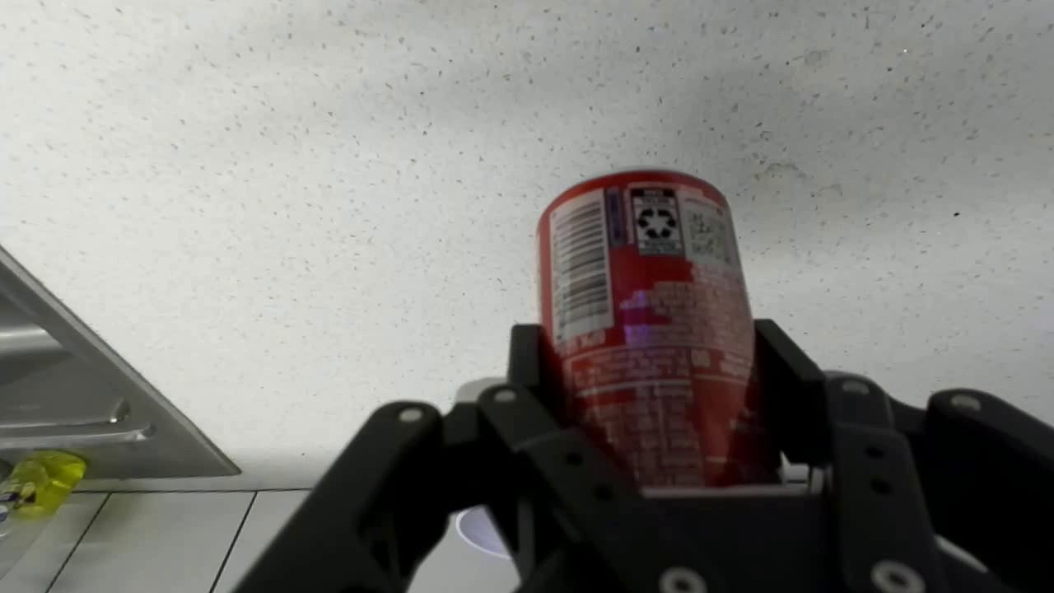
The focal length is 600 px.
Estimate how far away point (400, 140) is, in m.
0.33
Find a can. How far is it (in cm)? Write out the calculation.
Pixel: (645, 305)
Edge pixels: (548, 354), (751, 316)
Size in pixels = sqrt((751 - 548)^2 + (354 - 316)^2) = 207 px
Physical size: about 5.0 cm
Distance = focal length * physical size / size in pixels = 600 * 5.0 / 207 = 14.5 cm
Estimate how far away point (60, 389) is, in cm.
66.6
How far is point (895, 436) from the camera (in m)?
0.10
